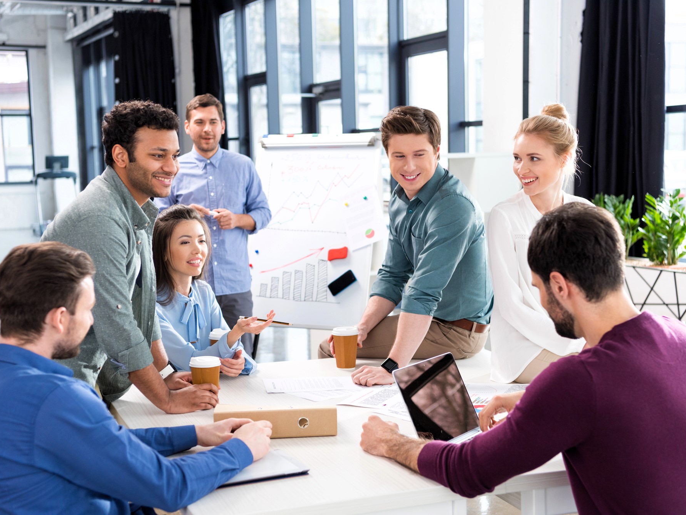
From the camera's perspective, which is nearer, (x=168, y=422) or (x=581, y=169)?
(x=168, y=422)

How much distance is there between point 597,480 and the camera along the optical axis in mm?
1161

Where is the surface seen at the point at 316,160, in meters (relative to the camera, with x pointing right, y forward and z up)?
(-0.16, 4.12, 0.58)

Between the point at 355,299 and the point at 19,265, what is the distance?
263 cm

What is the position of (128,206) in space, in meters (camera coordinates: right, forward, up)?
(-0.58, 1.84, 0.14)

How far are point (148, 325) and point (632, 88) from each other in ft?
10.3

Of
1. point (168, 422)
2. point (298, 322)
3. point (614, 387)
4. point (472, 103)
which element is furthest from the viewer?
point (472, 103)

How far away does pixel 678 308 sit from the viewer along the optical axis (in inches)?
136

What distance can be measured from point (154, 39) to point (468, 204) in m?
7.51

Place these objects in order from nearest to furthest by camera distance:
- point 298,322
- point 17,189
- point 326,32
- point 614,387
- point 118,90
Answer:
point 614,387 < point 298,322 < point 326,32 < point 118,90 < point 17,189

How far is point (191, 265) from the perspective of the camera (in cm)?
226

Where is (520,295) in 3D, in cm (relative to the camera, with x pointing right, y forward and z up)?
(50, 195, -11)

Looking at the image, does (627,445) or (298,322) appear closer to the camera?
(627,445)

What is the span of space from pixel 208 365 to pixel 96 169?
37.4 ft

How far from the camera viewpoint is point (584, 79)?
405 cm

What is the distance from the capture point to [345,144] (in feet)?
13.3

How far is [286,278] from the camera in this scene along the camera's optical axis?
3.94 metres

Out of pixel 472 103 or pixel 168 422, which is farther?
pixel 472 103

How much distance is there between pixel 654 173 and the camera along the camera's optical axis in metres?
3.84

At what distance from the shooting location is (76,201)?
174 cm

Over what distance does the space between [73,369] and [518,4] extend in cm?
336

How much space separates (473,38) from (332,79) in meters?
1.75

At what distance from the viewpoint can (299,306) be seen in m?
3.86
